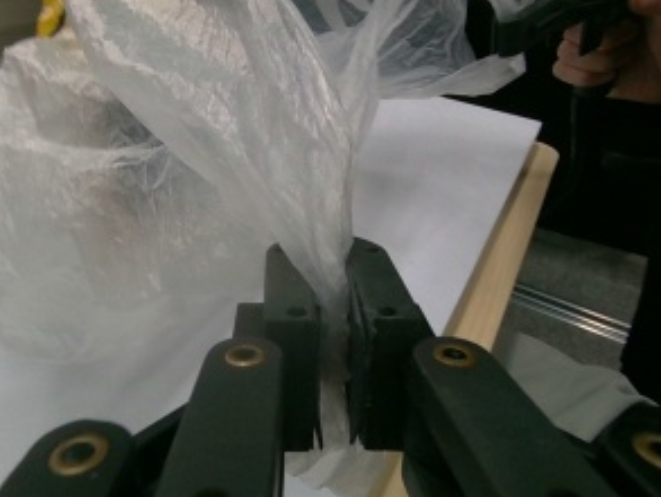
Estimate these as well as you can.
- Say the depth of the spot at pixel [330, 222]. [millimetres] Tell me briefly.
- Maybe 100 millimeters.
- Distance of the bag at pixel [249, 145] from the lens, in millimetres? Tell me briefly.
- Depth: 98 millimeters.
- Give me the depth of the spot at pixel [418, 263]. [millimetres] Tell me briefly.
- Depth: 337 millimeters.
